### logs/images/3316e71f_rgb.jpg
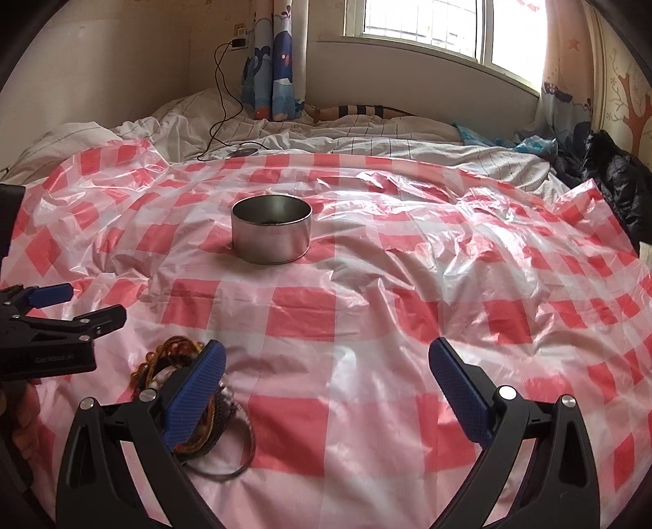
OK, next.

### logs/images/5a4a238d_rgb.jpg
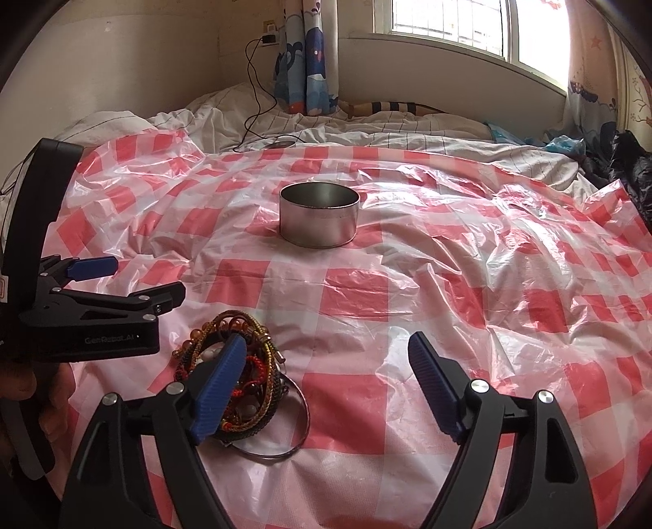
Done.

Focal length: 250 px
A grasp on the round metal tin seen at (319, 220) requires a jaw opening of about 9.2 cm.
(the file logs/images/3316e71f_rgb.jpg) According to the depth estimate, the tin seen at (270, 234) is 26.0 cm from the camera.
